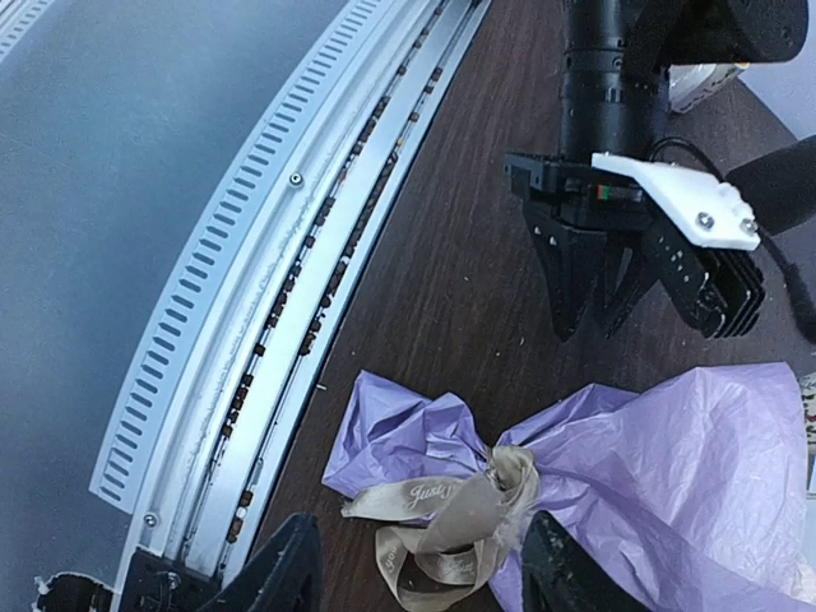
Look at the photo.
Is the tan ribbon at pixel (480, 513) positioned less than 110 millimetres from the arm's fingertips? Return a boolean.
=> false
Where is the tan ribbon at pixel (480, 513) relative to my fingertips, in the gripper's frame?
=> right by 37 millimetres, down by 122 millimetres, forward by 103 millimetres
